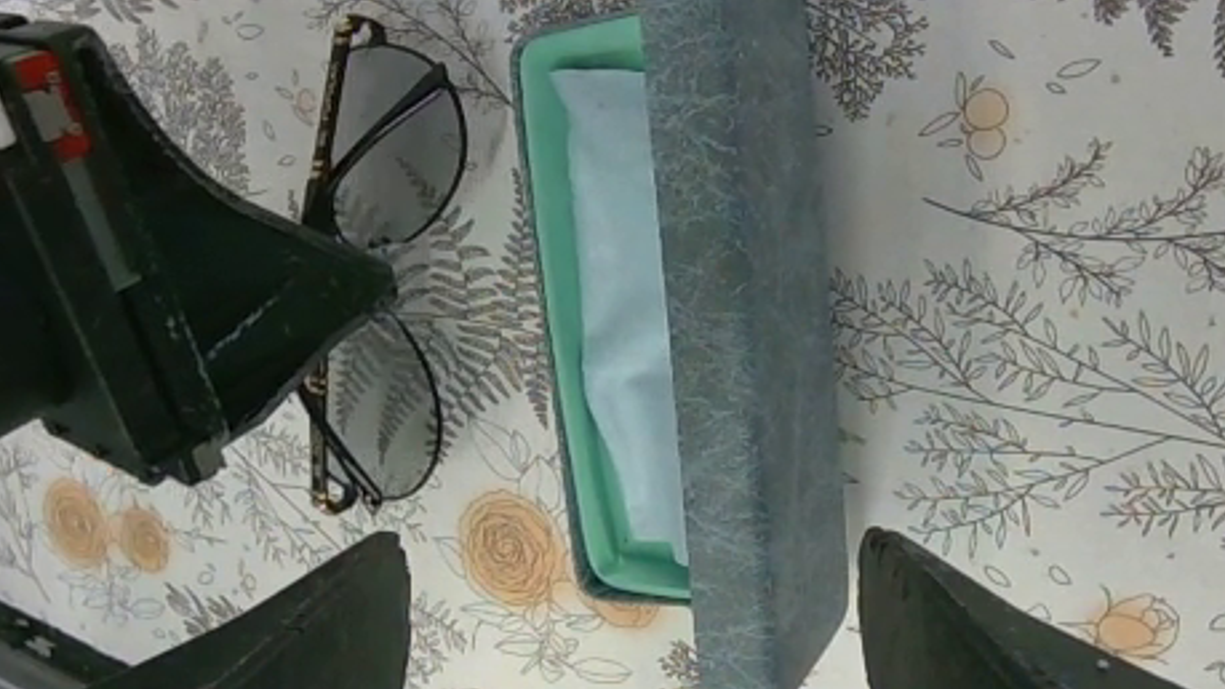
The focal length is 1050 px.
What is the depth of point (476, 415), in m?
0.335
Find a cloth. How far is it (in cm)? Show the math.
Pixel: (625, 327)
Edges: (599, 71), (645, 541)
Size in pixels = sqrt((645 - 599)**2 + (541 - 71)**2) = 472 px
True size ~ 13.4 cm
Depth = focal length * true size / size in pixels = 1050 * 13.4 / 472 = 29.8 cm
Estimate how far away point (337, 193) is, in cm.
34.0
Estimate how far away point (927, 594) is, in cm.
11.6
